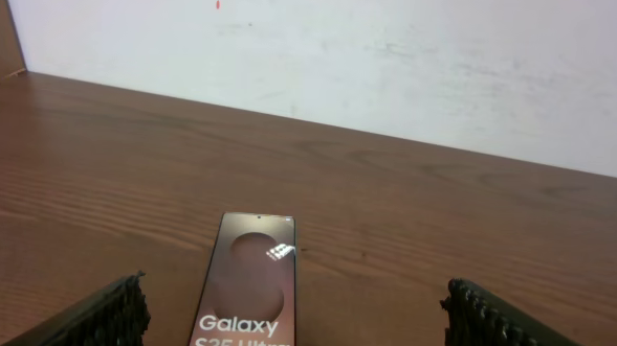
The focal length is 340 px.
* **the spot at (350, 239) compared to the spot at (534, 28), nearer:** The spot at (350, 239)
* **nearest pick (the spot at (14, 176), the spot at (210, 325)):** The spot at (210, 325)
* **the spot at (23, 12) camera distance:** 560 mm
